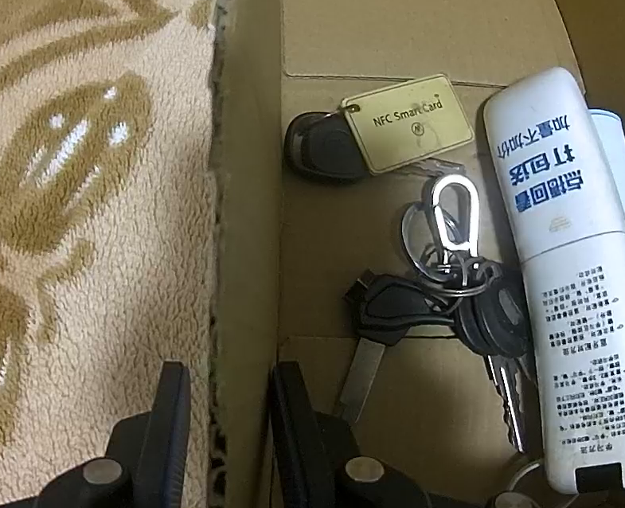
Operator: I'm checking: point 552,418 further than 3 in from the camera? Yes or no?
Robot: yes
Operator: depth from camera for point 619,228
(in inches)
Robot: 5.3 in
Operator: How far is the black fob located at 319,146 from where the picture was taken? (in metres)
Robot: 0.170 m
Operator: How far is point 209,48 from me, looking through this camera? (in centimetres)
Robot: 20.5 cm
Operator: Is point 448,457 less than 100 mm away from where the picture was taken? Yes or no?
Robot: no
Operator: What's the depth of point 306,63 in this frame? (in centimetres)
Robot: 18.8 cm
